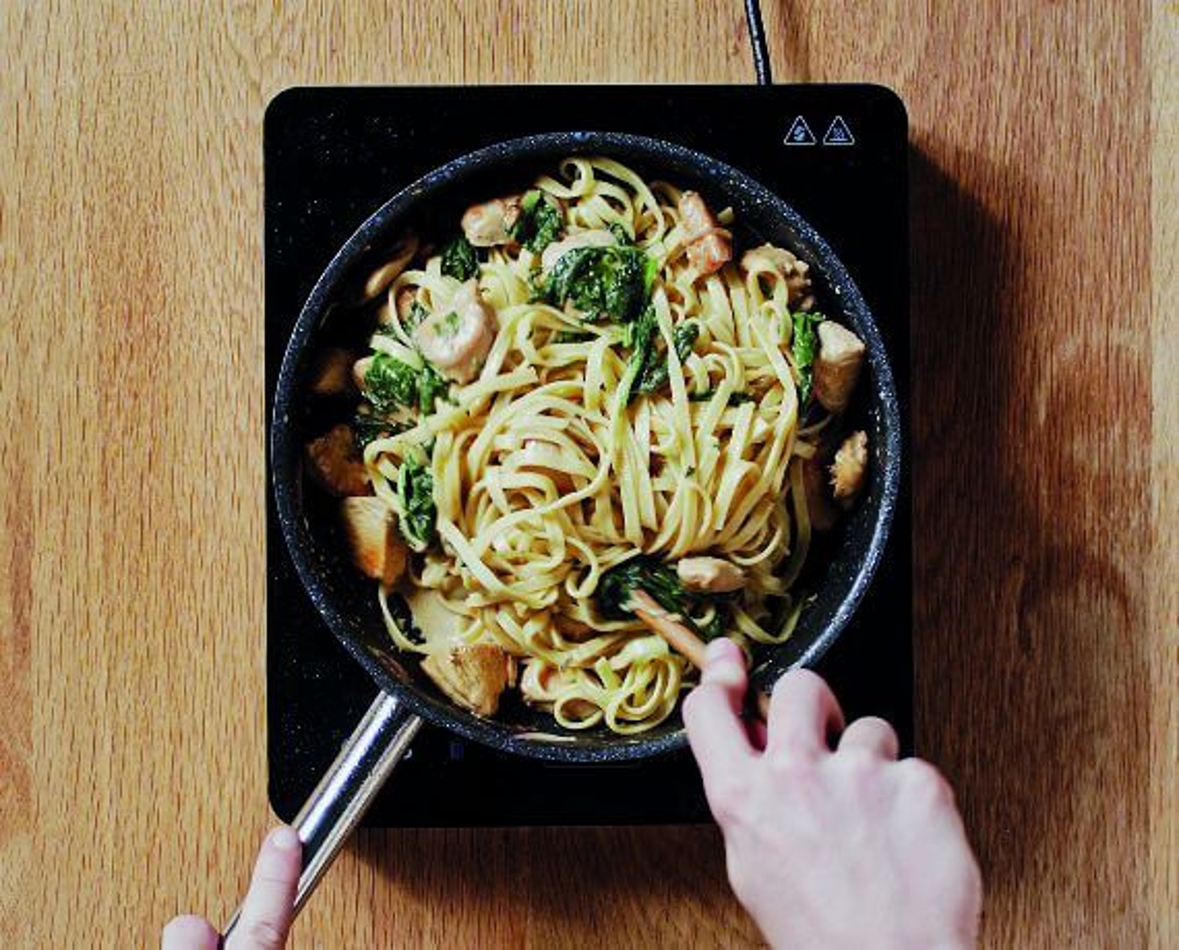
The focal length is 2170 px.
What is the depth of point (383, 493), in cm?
100.6
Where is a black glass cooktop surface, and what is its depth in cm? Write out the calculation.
Location: (451, 123)
Endpoints: (439, 824), (656, 92)
Size in the image = √((656 − 439)² + (824 − 92)²) = 763 px
Physical size ≈ 36.2 cm
Distance = focal length × physical size / size in the image = 2170 × 36.2 / 763 = 103.0 cm
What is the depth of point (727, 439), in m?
1.003
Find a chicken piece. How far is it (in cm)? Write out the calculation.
Location: (460, 334)
Endpoints: (445, 375), (476, 282)
Size in the image = √((476 − 445)² + (375 − 282)²) = 98 px
Physical size ≈ 4.4 cm
Distance = focal length × physical size / size in the image = 2170 × 4.4 / 98 = 97.4 cm
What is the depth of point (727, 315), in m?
1.008
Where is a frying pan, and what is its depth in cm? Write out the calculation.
Location: (360, 599)
Endpoints: (298, 903), (764, 189)
Size in the image = √((764 − 298)² + (903 − 189)²) = 853 px
Physical size ≈ 37.8 cm
Distance = focal length × physical size / size in the image = 2170 × 37.8 / 853 = 96.2 cm
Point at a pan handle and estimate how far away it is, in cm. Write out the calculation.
Location: (348, 789)
Endpoints: (226, 940), (400, 702)
Size in the image = √((400 − 226)² + (940 − 702)²) = 295 px
Physical size ≈ 12.9 cm
Distance = focal length × physical size / size in the image = 2170 × 12.9 / 295 = 94.9 cm
